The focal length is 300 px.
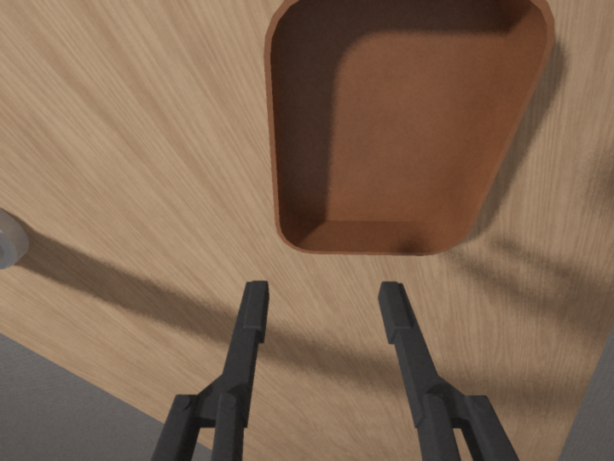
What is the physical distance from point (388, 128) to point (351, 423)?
63.1cm

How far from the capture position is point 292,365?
48.7 centimetres

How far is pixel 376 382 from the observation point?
518mm

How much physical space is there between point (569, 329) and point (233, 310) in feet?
1.492

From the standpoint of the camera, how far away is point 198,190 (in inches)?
11.09

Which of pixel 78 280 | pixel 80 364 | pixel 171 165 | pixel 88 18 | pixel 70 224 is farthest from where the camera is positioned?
pixel 80 364

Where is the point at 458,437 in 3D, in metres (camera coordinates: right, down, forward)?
(0.341, 0.465, 0.683)

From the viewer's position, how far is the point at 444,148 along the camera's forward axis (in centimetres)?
25.0

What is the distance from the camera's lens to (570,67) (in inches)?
8.41

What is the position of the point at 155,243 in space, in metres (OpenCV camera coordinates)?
(-0.162, 0.014, 0.324)

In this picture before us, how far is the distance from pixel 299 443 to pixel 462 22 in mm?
837

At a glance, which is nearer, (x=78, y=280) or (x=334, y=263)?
(x=334, y=263)

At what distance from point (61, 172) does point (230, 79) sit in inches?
7.09

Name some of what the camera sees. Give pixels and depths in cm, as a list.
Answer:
- tray (395, 116): 23.4 cm

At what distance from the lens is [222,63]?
215 mm

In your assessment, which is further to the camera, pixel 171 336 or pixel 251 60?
pixel 171 336

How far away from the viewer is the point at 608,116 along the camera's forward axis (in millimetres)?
235

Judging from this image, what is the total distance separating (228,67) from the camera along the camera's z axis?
216 millimetres
